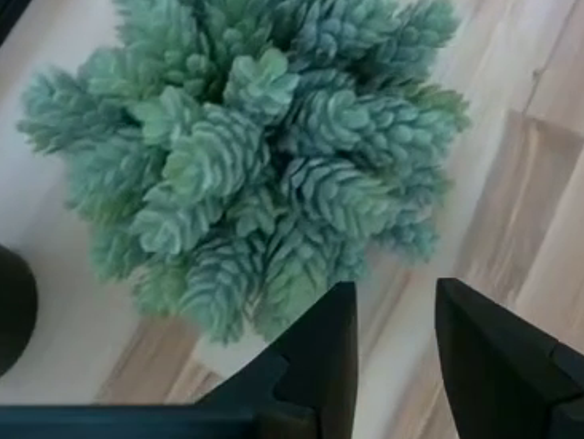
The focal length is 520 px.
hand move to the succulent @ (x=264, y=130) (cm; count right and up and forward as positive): -3.4, +2.7, +5.4
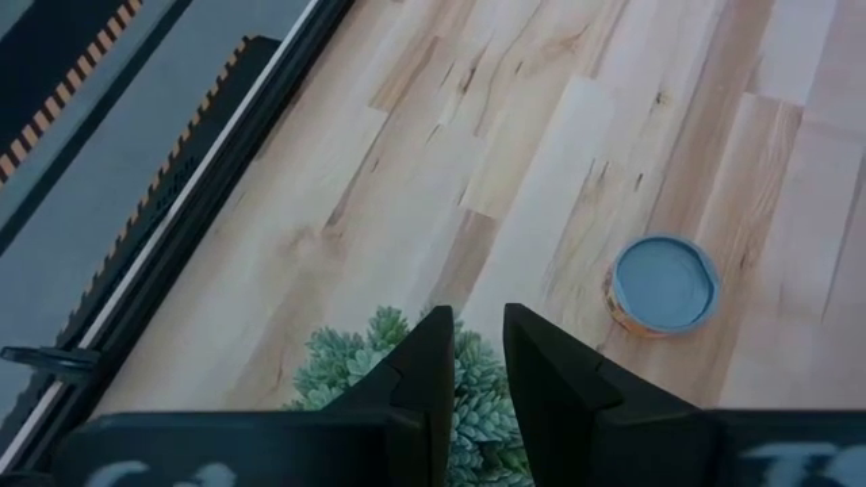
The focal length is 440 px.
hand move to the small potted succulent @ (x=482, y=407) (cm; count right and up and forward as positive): +0.9, -7.5, +5.9
